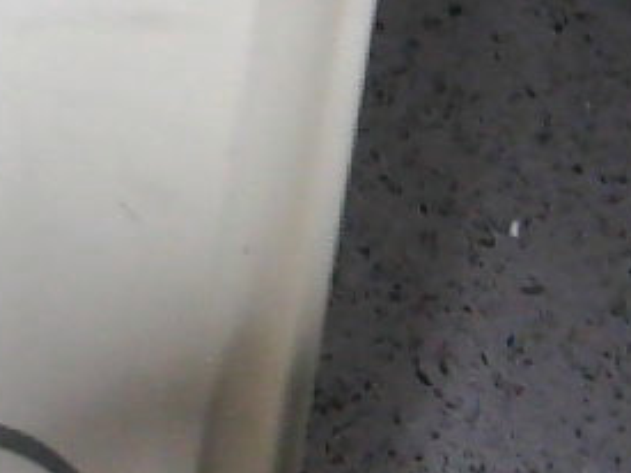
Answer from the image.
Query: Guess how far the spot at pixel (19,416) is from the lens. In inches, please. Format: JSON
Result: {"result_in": 5.7}
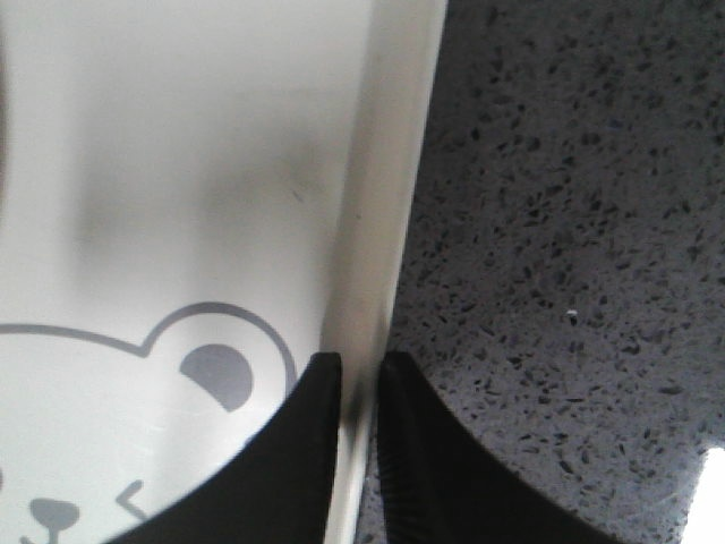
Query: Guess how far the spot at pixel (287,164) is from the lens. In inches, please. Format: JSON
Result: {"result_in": 4.7}
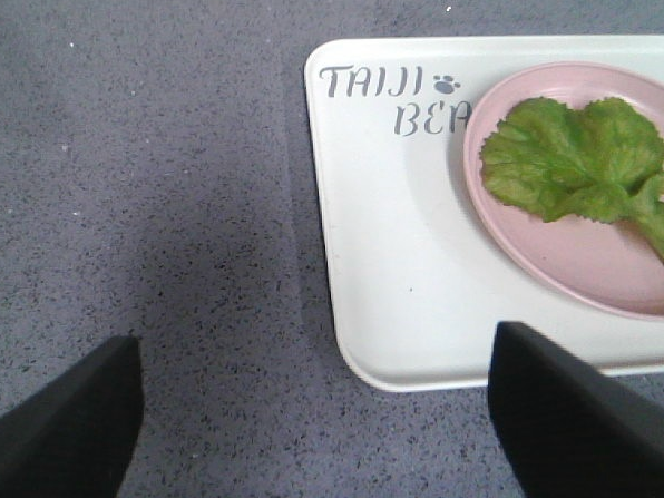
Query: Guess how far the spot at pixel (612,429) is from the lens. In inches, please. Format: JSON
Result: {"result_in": 3.2}
